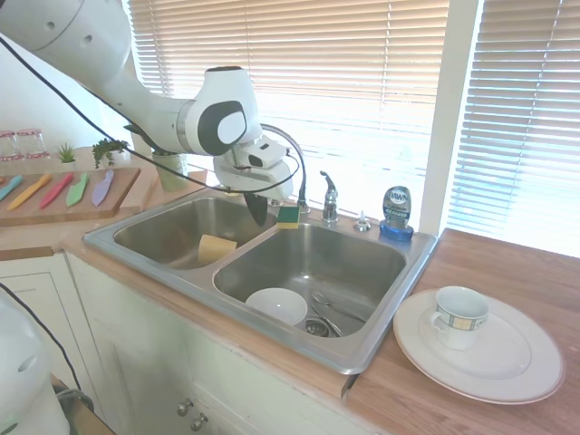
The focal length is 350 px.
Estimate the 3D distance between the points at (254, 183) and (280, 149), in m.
0.098
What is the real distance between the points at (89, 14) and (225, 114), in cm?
23.8
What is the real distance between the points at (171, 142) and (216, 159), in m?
0.174
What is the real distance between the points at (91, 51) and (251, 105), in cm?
30.2
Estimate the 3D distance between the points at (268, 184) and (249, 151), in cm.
7.7
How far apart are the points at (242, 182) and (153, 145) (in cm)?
19.9
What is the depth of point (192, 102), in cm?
59.8
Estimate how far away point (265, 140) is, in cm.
70.8
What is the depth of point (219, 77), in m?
0.605
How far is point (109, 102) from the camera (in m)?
0.551
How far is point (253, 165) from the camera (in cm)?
68.6
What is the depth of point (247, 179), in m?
0.752
